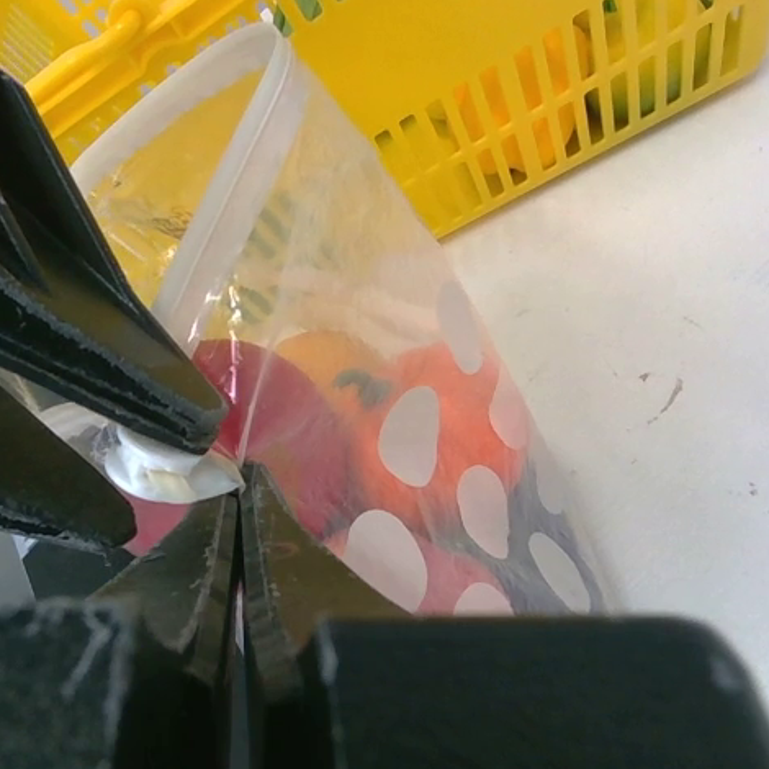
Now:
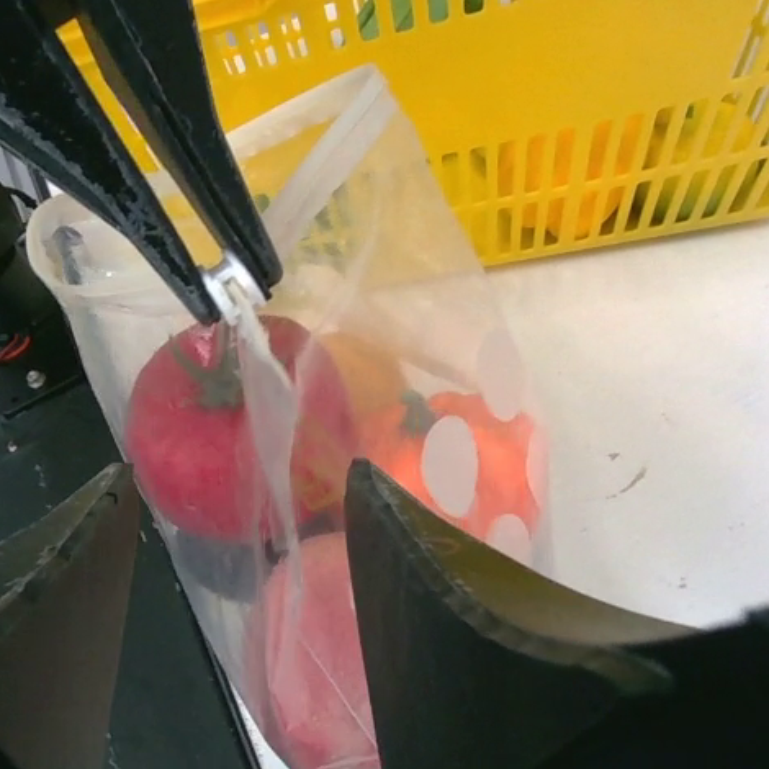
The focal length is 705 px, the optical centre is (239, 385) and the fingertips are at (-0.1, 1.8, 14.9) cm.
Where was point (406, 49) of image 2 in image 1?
[320, 34]
